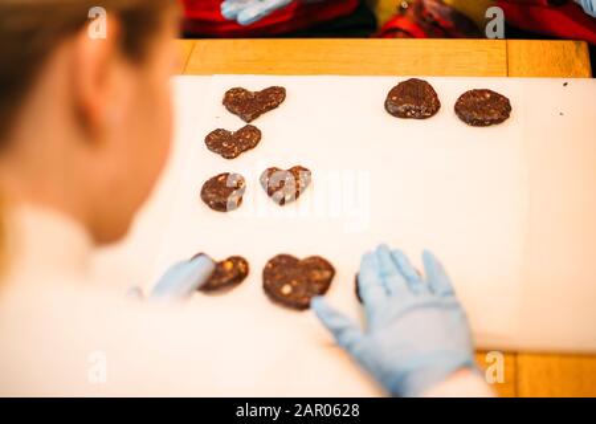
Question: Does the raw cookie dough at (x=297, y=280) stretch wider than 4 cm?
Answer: Yes.

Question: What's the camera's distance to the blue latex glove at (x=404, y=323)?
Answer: From where the picture was taken, the blue latex glove at (x=404, y=323) is about 92.4 cm away.

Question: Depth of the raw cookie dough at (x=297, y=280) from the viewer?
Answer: From where the picture was taken, the raw cookie dough at (x=297, y=280) is about 100.0 cm away.

